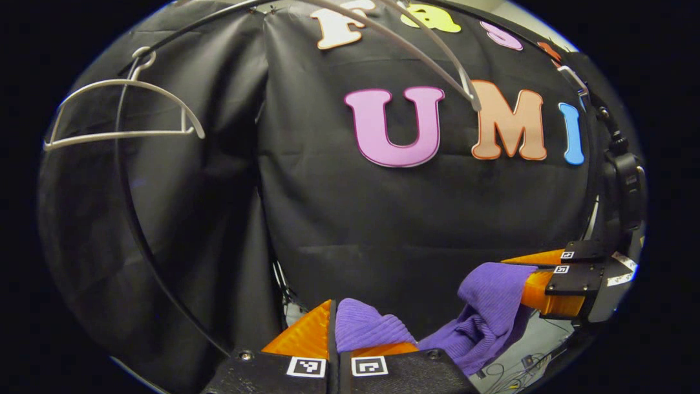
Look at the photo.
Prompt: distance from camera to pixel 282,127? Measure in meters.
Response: 0.656 m

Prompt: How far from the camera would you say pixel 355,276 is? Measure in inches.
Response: 26.1 in

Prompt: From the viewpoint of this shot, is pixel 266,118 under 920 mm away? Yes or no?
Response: yes

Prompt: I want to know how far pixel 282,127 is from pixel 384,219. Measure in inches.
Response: 19.5 in

